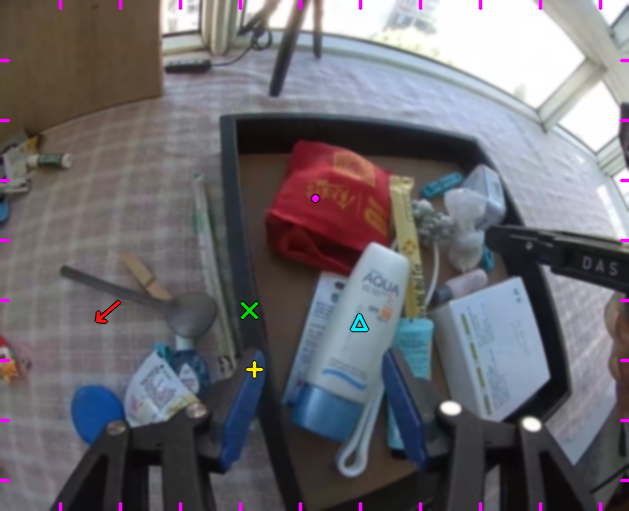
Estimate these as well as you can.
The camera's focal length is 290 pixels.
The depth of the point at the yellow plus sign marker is ninety-seven millimetres.
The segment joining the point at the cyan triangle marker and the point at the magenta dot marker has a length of ninety-four millimetres.
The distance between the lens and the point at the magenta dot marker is two hundred eight millimetres.
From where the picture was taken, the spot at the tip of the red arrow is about one hundred seventy-six millimetres away.
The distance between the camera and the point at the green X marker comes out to one hundred sixty-four millimetres.
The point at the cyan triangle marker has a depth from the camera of one hundred eighty-one millimetres.
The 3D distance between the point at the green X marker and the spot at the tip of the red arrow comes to one hundred thirty-eight millimetres.
